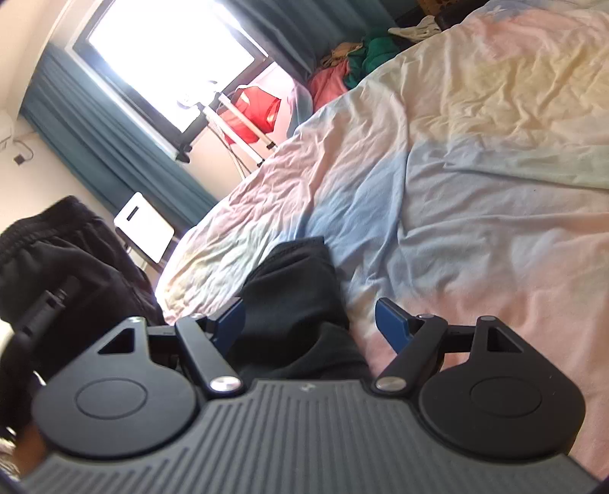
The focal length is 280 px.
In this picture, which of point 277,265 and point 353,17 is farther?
point 353,17

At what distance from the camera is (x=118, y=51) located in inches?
55.97

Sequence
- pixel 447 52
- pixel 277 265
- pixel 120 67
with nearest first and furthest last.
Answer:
pixel 277 265, pixel 447 52, pixel 120 67

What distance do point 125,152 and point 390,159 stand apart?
1999 millimetres

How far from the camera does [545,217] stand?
18.9 centimetres

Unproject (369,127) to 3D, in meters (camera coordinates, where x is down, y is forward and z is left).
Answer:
(-0.219, 0.536, -0.121)

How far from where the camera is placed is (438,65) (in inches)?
20.19

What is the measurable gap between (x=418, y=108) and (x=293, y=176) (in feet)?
1.042

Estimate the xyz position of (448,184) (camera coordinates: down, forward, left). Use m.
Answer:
(-0.060, 0.302, -0.163)

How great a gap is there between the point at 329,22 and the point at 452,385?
6.036 ft

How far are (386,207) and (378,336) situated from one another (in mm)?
176

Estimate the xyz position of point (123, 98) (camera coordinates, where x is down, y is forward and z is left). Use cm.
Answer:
(-104.5, 163.2, 142.0)

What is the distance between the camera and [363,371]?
21.7cm

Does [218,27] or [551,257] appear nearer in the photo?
[551,257]

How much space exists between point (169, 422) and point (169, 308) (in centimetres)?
71.4

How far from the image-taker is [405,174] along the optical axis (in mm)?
365

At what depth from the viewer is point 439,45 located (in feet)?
1.830

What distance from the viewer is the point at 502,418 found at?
3.8 cm

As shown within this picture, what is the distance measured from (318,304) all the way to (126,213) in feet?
4.959

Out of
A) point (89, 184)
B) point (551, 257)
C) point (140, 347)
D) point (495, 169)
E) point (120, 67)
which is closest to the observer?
point (140, 347)

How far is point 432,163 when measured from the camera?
0.338m

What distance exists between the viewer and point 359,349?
24.4 cm

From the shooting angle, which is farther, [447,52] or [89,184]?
[89,184]
